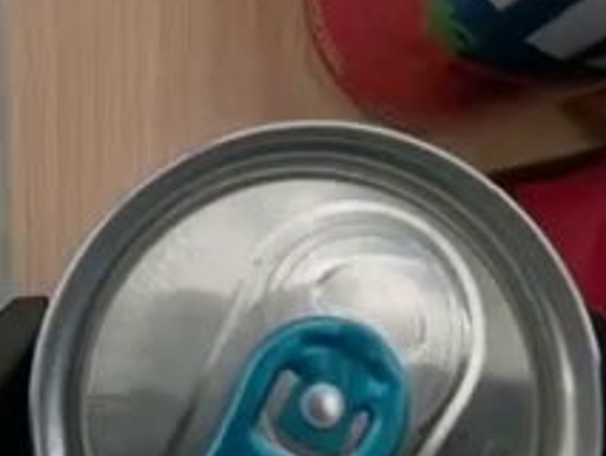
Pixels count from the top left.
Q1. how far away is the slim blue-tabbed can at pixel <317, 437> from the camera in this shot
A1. ~0.087 meters

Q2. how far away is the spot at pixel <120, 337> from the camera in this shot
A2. ~0.086 meters

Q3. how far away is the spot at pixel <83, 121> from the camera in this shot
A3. ~0.219 meters

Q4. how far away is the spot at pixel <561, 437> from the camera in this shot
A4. ~0.089 meters

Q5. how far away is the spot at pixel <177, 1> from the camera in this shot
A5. ~0.228 meters

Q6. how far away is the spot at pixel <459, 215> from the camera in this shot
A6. ~0.095 meters

